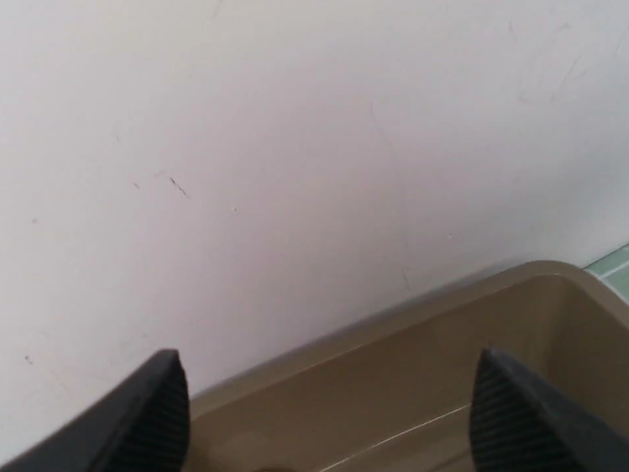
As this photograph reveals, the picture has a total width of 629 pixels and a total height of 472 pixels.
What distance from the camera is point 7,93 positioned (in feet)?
0.72

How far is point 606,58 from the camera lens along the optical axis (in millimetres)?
390

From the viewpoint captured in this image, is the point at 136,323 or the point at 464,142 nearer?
the point at 136,323

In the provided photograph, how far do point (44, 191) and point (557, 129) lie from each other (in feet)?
1.06

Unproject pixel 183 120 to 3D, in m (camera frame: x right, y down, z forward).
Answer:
(-0.058, -0.051, 0.263)

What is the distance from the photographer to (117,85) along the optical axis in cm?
24.0

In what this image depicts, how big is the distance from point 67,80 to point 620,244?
48.8cm

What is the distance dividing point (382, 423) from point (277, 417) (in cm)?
7.9

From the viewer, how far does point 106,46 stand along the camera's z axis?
0.23 meters

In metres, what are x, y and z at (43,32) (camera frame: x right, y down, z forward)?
(-0.097, -0.073, 0.215)

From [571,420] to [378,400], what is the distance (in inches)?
12.11

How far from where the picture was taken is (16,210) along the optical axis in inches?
9.70

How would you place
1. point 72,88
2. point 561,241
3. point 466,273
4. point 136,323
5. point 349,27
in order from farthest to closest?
1. point 561,241
2. point 466,273
3. point 136,323
4. point 349,27
5. point 72,88

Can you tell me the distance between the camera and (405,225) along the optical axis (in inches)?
14.96

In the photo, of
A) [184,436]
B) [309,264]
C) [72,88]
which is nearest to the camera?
[184,436]

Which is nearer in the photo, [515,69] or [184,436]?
[184,436]

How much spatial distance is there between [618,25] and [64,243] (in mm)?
351

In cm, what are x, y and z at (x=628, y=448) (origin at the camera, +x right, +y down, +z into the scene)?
(4.3, 2.9, 8.0)

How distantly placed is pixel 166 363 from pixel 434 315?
0.29 meters

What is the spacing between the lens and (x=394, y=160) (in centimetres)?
34.4

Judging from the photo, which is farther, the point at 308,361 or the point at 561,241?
the point at 561,241

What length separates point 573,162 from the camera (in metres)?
0.43

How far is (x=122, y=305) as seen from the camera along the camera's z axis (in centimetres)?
29.9
